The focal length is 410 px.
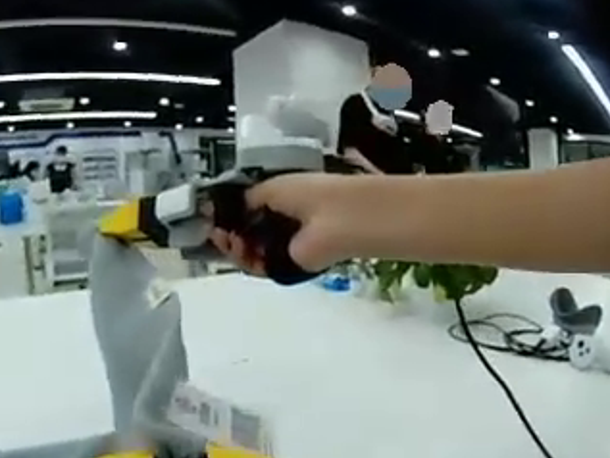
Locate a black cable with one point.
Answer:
(508,393)

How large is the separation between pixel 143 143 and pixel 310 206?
18.412 ft

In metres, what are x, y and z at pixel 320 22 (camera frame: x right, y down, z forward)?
(0.270, -2.139, 3.894)

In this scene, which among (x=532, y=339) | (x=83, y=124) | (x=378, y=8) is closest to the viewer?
(x=532, y=339)

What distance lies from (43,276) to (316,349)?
2485mm

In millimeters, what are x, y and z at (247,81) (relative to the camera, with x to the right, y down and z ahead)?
(-556, -1587, 4184)

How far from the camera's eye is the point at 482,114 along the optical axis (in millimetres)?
2110

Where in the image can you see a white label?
[214, 414]

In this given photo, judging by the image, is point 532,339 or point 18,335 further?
point 532,339

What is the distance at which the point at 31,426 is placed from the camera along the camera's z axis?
1.282 ft

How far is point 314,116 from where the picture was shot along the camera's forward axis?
1.025ft

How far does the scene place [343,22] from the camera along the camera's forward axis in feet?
12.776

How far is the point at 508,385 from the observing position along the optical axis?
615 millimetres

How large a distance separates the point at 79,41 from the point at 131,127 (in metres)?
1.573

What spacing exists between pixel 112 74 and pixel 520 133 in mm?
4829

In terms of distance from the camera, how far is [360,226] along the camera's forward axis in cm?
25.1

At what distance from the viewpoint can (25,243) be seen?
7.429 feet

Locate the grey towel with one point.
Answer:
(141, 355)

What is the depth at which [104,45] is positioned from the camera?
411.7 centimetres

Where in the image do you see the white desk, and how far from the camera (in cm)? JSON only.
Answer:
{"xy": [403, 432], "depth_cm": 48.6}

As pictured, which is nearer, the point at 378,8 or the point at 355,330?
the point at 355,330
